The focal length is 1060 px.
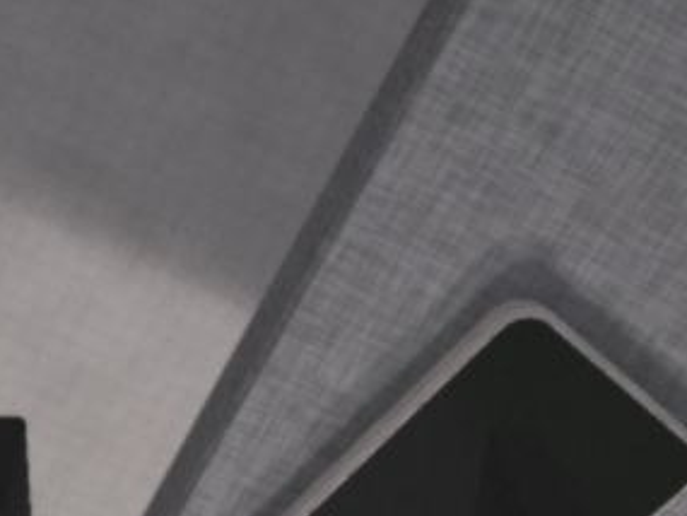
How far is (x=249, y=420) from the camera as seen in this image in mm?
284

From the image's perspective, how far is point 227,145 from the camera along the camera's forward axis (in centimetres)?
90.5

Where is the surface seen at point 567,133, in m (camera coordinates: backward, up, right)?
(-0.267, 0.030, 0.054)

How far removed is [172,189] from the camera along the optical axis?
912mm

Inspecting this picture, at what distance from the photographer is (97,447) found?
99.4 cm

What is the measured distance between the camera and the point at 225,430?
285mm

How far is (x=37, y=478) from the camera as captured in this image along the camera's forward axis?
39.29 inches

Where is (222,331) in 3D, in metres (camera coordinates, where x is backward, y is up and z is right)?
(-0.968, -0.067, -0.110)

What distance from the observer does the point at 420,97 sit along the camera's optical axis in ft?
0.847

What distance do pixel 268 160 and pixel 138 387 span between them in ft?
0.813

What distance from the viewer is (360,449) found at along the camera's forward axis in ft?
0.933

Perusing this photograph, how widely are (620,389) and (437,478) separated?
5.2 cm

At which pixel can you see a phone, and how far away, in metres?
(415,495), 0.289 metres
